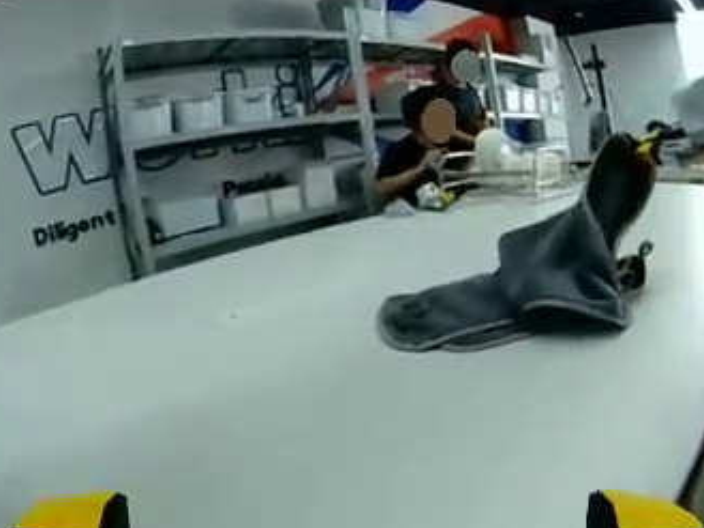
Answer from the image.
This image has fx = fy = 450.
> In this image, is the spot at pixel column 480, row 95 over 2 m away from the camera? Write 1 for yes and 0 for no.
1
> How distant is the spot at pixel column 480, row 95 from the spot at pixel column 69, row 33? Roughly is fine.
3.3 m
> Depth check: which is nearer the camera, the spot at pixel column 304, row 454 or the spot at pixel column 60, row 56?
The spot at pixel column 304, row 454
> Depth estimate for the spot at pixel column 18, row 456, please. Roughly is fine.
0.3 m
